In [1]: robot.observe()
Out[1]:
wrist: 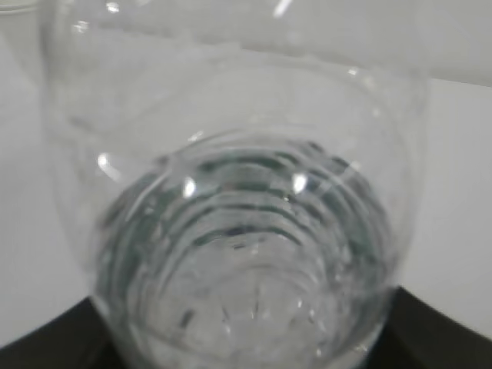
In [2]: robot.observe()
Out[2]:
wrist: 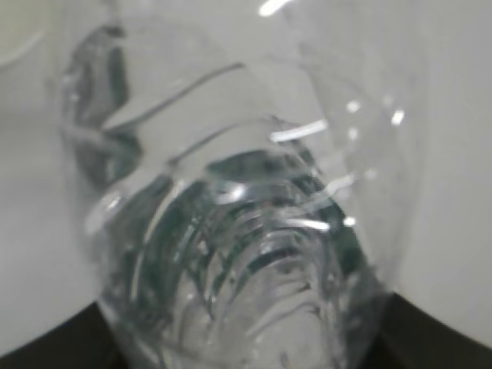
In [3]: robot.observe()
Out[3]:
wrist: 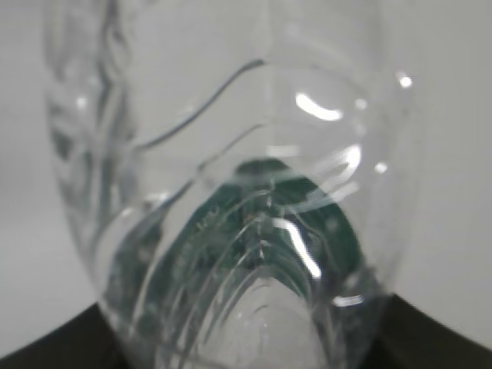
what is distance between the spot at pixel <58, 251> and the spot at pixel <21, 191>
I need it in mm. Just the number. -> 56
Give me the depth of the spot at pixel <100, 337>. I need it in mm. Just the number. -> 68
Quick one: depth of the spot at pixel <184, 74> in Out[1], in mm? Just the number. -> 410
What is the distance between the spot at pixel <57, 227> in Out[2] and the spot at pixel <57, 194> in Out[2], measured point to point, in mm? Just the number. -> 20
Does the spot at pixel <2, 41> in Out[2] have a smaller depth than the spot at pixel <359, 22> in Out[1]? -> Yes
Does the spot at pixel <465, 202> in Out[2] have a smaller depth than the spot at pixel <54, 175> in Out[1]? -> No
